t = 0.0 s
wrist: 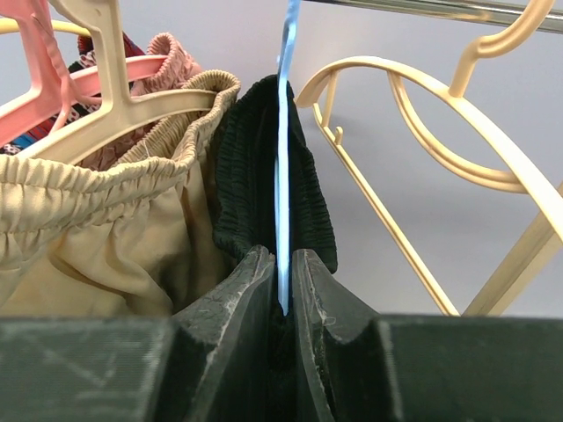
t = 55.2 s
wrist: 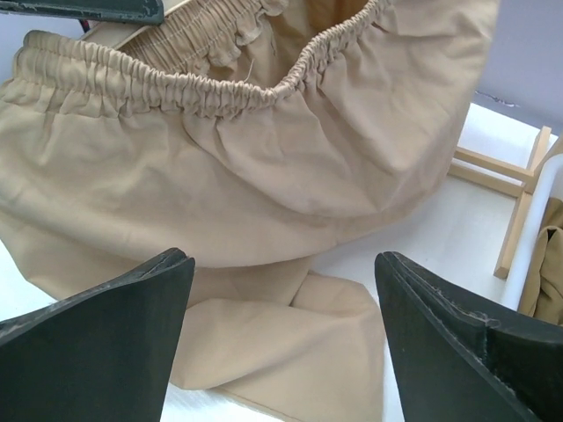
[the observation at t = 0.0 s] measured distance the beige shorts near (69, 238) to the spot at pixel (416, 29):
38 centimeters
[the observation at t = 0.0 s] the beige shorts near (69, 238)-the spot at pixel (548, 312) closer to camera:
the beige shorts near (69, 238)
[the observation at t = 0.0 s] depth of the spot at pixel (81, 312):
20 centimeters
